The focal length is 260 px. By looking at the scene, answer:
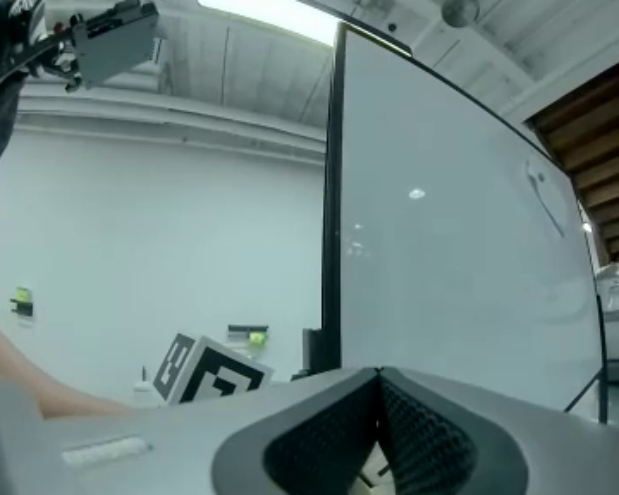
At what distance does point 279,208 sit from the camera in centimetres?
225.7

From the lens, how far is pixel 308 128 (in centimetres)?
194.0

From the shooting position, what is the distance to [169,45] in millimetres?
1567

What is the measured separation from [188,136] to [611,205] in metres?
4.043

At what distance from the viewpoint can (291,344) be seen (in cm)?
199.5

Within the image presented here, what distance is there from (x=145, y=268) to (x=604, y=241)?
170.89 inches

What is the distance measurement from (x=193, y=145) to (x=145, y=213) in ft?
2.198

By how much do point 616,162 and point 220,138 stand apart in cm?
356.4

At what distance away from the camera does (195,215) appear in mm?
2079

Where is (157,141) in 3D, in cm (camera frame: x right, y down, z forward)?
(-131.2, -86.1, 206.5)

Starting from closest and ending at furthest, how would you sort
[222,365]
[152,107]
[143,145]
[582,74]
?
[222,365]
[582,74]
[152,107]
[143,145]

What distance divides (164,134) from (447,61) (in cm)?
232.1

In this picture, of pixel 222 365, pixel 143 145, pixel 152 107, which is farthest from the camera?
pixel 143 145

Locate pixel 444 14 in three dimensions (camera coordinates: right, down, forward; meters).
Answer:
(0.577, -1.145, 0.879)

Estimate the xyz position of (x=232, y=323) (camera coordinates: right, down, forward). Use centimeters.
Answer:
(-58.0, 56.2, 194.0)

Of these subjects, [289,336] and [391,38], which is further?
[289,336]

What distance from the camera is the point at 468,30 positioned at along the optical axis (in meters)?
1.036

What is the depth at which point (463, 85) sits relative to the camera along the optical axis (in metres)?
1.613

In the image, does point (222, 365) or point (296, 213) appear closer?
point (222, 365)

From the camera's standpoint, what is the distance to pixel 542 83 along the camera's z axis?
1.144m

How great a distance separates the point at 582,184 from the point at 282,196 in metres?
2.829

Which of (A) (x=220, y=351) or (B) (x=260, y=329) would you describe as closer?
(A) (x=220, y=351)

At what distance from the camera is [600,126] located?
1.144 metres
